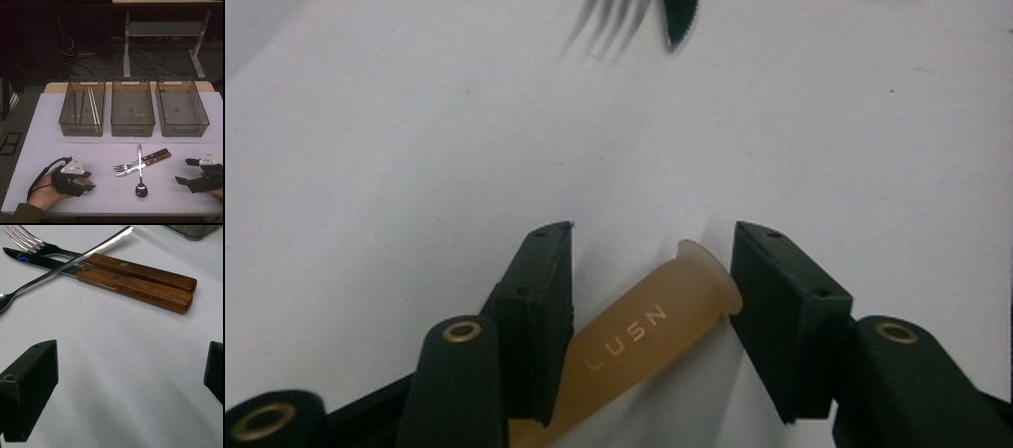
The camera's distance to the spot at (1012, 101) comes out to 14.7 centimetres.
Measured from the camera, the tan tube at (644, 329) is 8.5 centimetres away.
The distance from the camera to the spot at (456, 344) is 6.2 centimetres.
